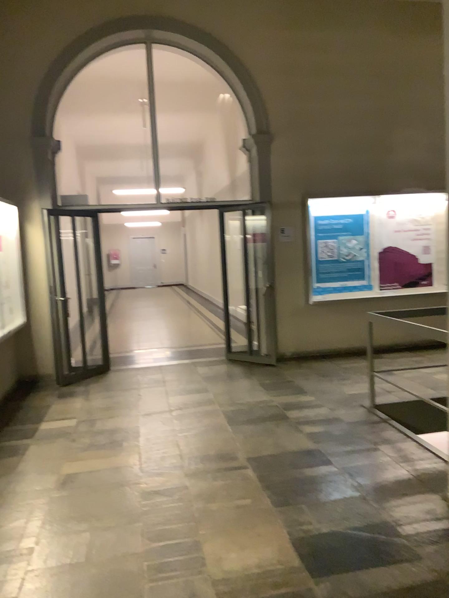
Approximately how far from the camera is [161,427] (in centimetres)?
439

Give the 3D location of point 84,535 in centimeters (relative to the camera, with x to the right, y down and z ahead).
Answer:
(-78, 136, 279)

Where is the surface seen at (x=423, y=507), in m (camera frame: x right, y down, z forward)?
(1.16, 1.25, 2.90)

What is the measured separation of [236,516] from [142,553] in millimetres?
582

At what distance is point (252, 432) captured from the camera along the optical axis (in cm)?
420

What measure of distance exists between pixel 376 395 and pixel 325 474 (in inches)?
67.5

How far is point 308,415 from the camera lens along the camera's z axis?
4512 mm

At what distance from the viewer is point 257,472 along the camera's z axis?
3.45 metres

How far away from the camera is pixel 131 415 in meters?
4.74

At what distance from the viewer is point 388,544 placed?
8.39 ft

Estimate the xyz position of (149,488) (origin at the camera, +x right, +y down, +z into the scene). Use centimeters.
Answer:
(-49, 129, 329)

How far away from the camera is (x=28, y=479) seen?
3518 mm

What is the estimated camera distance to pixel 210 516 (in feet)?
9.55

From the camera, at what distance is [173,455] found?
3.79m
